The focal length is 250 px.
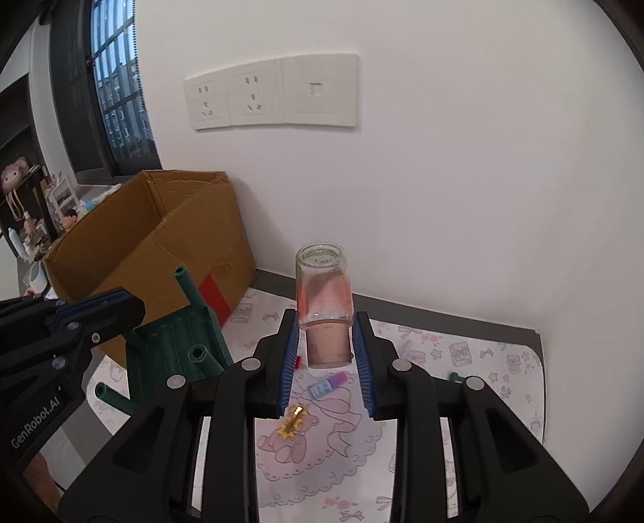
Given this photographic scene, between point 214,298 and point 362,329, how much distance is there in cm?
31.8

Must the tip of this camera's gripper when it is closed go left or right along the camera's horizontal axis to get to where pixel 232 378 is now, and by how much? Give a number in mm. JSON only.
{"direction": "left", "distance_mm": 31}

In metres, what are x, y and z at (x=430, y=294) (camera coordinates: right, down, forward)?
(0.178, 0.068, 0.385)

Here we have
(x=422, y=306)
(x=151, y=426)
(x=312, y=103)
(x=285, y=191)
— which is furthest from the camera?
(x=422, y=306)

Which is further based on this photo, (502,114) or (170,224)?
(170,224)

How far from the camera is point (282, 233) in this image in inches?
15.98

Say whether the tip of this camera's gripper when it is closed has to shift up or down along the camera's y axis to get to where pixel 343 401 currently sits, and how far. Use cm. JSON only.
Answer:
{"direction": "down", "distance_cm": 16.8}

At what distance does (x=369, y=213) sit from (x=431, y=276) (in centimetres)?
14.3

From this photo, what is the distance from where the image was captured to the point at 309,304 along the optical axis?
0.114 m

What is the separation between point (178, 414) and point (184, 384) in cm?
1.3

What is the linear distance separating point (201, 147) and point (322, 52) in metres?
0.243

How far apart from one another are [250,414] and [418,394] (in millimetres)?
52

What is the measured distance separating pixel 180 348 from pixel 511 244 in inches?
14.81

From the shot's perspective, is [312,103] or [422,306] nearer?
[312,103]

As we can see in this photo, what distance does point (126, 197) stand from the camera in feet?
1.269

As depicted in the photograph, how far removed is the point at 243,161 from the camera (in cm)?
33.2

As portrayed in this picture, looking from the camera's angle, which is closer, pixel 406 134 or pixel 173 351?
pixel 173 351

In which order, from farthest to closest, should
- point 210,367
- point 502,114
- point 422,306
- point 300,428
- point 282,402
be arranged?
1. point 422,306
2. point 300,428
3. point 502,114
4. point 210,367
5. point 282,402

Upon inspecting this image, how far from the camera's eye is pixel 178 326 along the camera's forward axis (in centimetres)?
12.3

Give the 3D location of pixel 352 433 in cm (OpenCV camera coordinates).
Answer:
(3.8, 23.8, 26.4)

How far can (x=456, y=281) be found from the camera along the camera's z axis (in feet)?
1.135

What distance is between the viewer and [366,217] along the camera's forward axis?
0.330 meters

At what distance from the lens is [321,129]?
0.266 meters

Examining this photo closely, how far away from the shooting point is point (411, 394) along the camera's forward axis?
6.3 centimetres

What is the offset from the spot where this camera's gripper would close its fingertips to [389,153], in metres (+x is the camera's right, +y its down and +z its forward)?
(0.074, -0.151, 0.130)

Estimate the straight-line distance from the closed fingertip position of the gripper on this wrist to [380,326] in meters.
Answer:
0.287

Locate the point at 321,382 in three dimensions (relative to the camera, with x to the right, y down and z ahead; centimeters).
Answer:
(-0.3, 17.5, 30.7)
